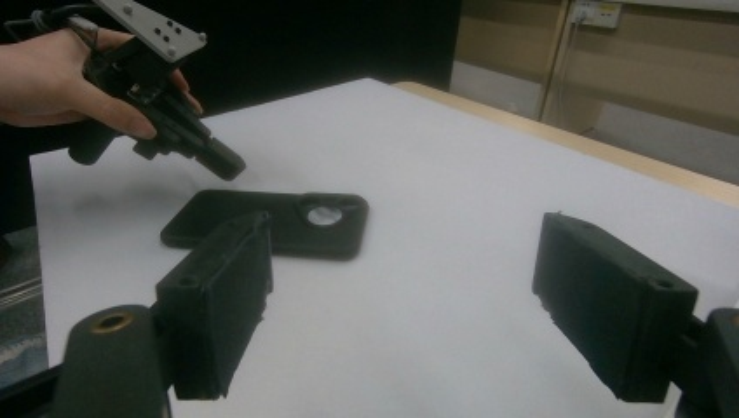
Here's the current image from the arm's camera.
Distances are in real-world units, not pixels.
- Can you estimate how far pixel (574, 140) is from pixel (332, 255)? Roughly is fine.
- Approximately 38cm.
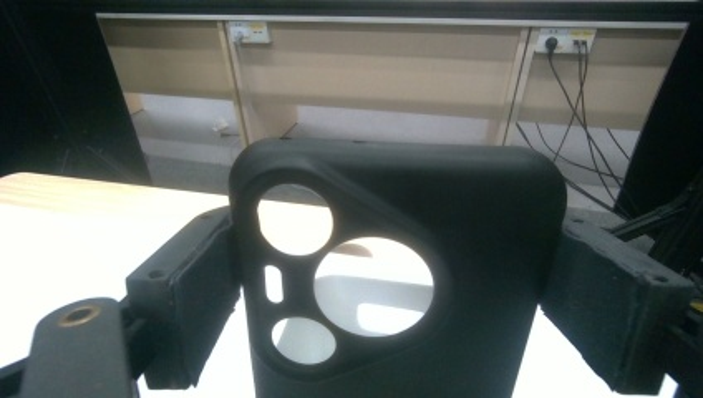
- Can you estimate how far pixel (349, 92) is from pixel (239, 24)? Roughly is fine.
- Approximately 51cm.
